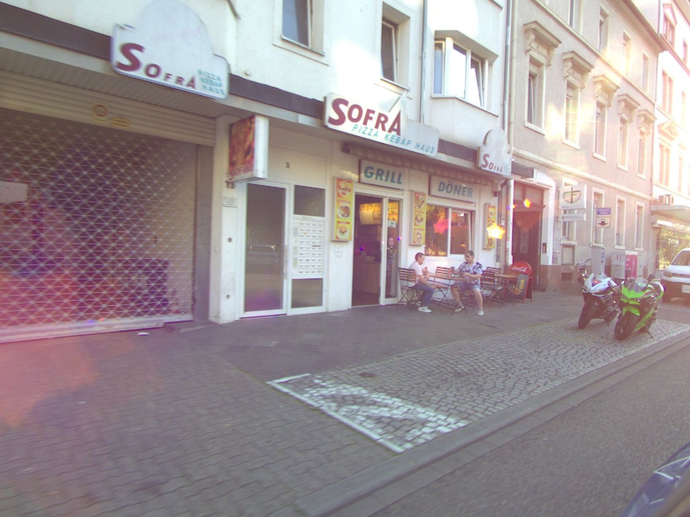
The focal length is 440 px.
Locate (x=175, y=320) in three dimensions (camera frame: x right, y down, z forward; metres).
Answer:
(-2.76, 0.98, 6.94)

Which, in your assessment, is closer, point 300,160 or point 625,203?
point 300,160

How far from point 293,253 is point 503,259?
7540 millimetres

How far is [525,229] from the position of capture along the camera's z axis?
16.2 m

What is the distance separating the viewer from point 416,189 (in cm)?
1029

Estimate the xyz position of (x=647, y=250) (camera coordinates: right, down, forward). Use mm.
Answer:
(15223, -394, 23079)

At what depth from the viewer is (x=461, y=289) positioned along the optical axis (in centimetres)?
1012

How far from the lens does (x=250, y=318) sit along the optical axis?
7.43 m

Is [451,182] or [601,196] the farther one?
[601,196]

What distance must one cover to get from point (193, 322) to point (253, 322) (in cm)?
97

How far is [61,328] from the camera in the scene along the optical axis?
19.3 feet

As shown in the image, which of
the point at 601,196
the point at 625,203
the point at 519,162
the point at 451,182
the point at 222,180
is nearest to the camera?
the point at 222,180

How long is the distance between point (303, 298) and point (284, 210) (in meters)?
1.62

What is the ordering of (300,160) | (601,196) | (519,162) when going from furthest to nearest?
(601,196), (519,162), (300,160)

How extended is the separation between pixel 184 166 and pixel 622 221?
20.2m

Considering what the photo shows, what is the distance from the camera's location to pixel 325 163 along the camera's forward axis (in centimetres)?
854

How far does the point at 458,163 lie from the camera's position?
1089cm

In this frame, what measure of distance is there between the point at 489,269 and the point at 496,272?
0.39 metres

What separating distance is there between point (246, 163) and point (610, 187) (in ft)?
58.4

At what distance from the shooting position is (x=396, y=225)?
1019cm

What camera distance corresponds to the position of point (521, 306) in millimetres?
11073

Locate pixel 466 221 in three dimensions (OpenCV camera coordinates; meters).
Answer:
(3.44, -1.00, 12.69)

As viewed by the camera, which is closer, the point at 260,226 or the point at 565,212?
the point at 260,226
